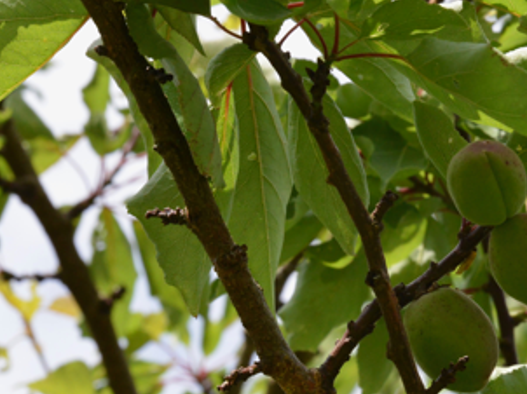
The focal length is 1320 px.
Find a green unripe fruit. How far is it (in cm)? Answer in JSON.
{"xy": [452, 337], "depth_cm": 46.8}
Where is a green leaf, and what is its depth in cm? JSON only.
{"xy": [259, 176], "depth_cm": 51.5}
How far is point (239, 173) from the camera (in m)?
0.514
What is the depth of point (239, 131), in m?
0.509
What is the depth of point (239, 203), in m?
0.510
